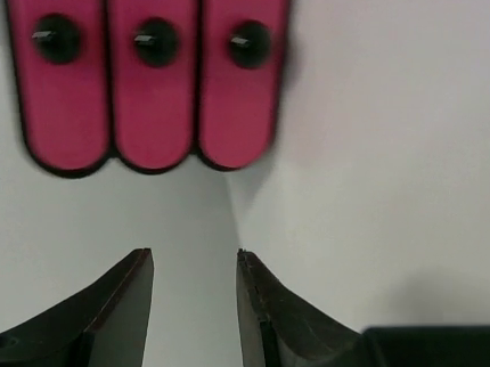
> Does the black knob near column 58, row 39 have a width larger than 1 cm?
Yes.
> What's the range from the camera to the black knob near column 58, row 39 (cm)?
26.0 cm.
